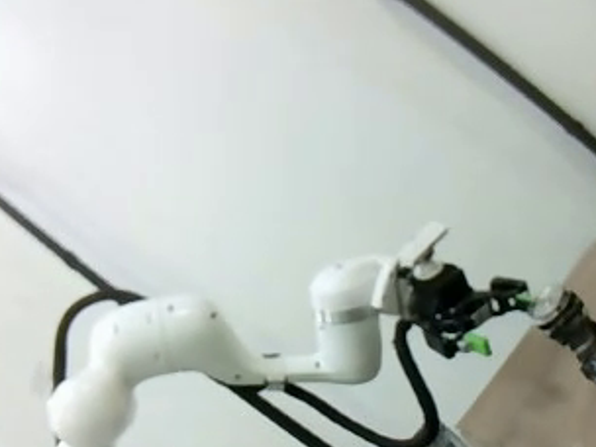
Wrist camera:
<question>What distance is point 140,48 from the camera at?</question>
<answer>around 151cm</answer>
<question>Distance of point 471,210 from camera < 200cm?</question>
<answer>yes</answer>
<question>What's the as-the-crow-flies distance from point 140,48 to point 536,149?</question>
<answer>around 90cm</answer>
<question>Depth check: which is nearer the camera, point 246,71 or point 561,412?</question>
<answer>point 561,412</answer>
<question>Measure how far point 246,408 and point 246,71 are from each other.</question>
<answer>around 73cm</answer>
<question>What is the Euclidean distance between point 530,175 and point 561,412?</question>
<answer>around 80cm</answer>
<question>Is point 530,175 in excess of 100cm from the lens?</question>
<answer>yes</answer>
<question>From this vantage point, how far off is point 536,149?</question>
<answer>around 151cm</answer>
